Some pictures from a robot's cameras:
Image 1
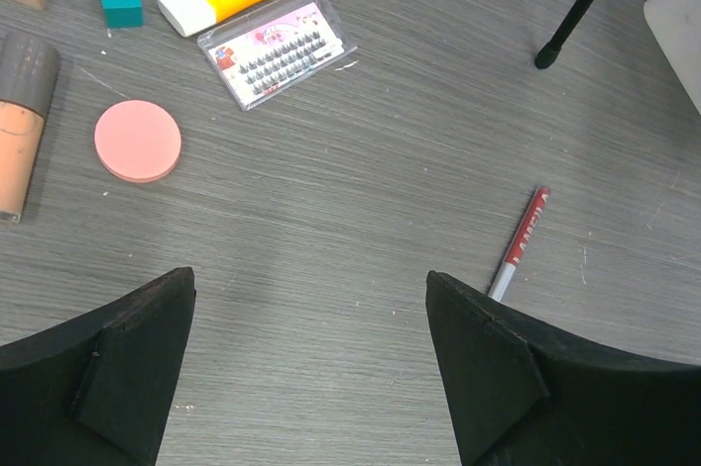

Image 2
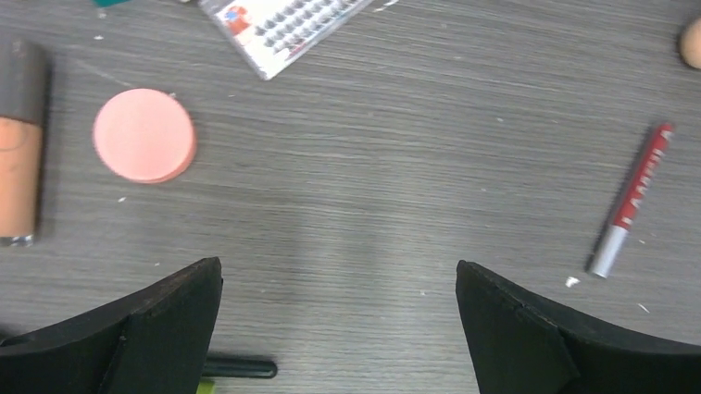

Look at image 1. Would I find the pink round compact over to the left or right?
Left.
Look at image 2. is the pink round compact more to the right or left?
Left.
